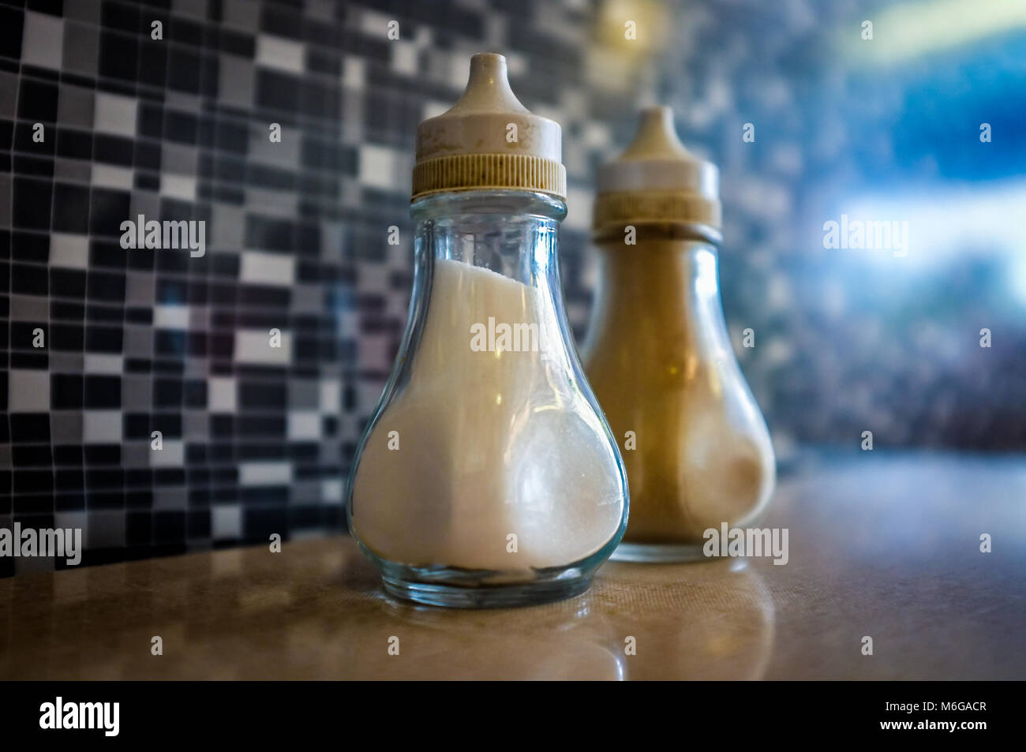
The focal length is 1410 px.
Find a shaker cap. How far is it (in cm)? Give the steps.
Position in the image: (488, 140)
Opposite edges: (417, 136), (560, 143)
Apparent size = sqrt((560 - 417)^2 + (143 - 136)^2) = 143 px
Real size: about 2.9 cm
Distance = focal length * real size / apparent size = 1410 * 2.9 / 143 = 28.6 cm
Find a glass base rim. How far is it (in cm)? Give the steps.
Position in the image: (486, 592)
Opposite edges: (386, 592), (589, 586)
Apparent size = sqrt((589 - 386)^2 + (592 - 586)^2) = 203 px
Real size: about 4.1 cm
Distance = focal length * real size / apparent size = 1410 * 4.1 / 203 = 28.5 cm
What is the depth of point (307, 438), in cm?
37.2
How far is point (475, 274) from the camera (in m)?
0.291
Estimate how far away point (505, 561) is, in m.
0.274
